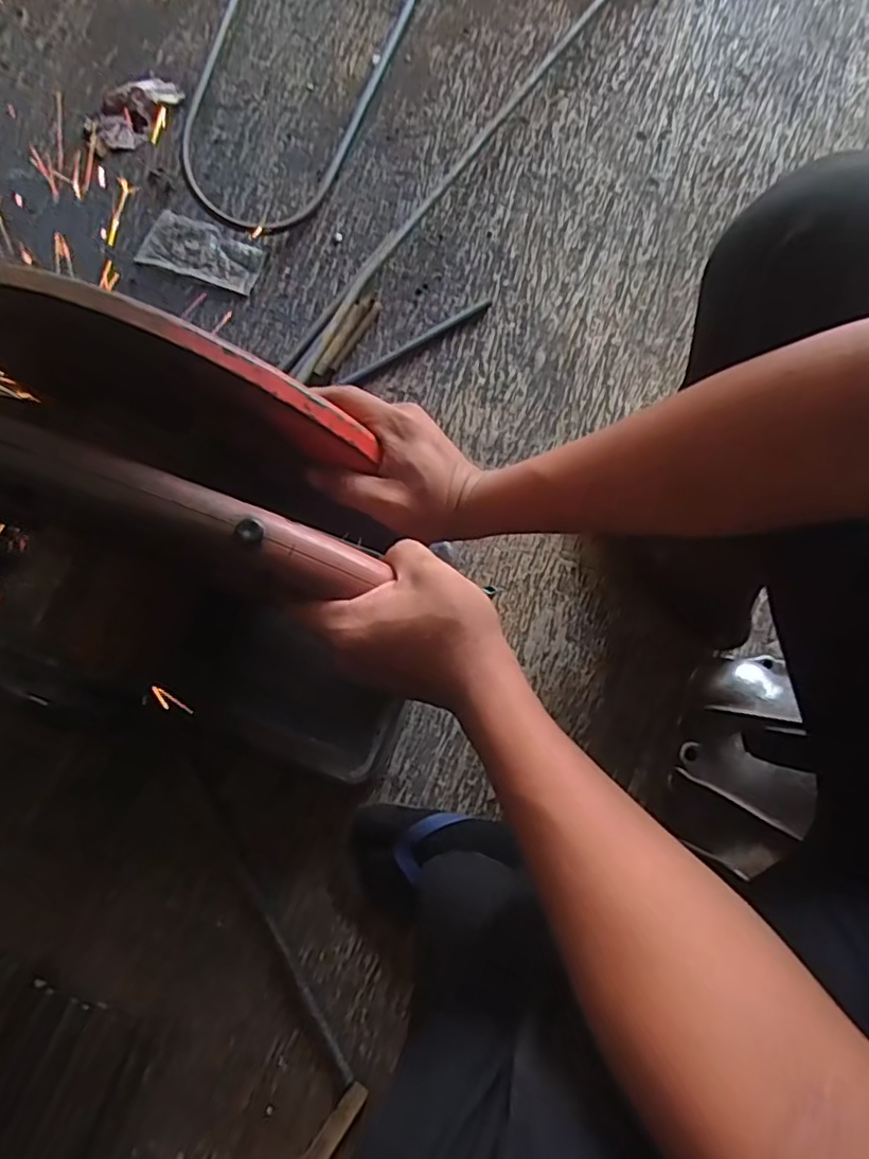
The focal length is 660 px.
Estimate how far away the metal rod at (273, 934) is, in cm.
63.3
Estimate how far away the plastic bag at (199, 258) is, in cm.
79.4
